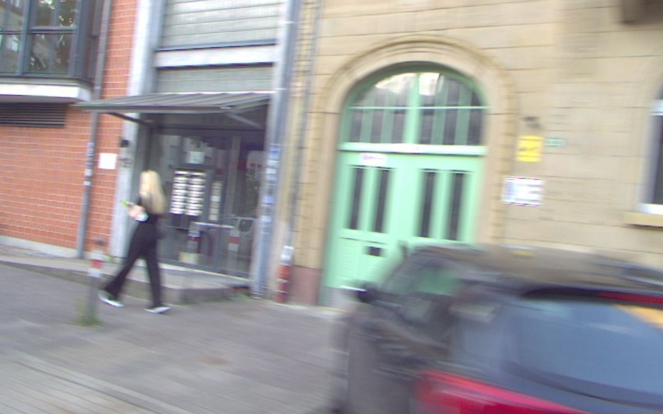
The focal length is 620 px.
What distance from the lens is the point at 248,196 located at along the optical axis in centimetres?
1301

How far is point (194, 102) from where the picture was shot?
9.46m

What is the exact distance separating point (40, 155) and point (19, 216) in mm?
1376

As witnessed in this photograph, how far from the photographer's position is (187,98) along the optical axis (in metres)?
11.0

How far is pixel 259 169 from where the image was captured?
12.8 metres

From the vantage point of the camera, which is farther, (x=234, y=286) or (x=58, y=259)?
(x=58, y=259)

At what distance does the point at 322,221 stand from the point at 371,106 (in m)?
1.89

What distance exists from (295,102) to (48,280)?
469 centimetres

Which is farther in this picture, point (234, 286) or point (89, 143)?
point (89, 143)

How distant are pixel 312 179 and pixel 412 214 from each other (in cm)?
166

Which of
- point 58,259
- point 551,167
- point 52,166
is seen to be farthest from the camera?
point 52,166

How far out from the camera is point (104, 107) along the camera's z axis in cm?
1005

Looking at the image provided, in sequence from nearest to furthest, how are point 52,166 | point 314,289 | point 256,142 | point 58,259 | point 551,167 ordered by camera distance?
point 551,167
point 314,289
point 256,142
point 58,259
point 52,166

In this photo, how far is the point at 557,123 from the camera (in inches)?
308

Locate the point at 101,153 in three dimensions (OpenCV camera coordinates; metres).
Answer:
(-4.61, -1.02, 12.17)

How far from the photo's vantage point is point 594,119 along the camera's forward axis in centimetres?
763

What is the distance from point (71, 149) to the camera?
12.5m

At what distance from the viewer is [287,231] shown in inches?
393

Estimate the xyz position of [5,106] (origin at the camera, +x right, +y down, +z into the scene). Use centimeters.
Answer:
(-738, -218, 1372)

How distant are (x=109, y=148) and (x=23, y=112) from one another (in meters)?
2.98

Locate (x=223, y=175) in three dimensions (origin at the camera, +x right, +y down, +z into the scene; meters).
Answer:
(-2.32, -0.65, 13.22)

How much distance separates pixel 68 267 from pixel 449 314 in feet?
30.0

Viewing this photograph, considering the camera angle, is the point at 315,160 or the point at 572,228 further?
the point at 315,160
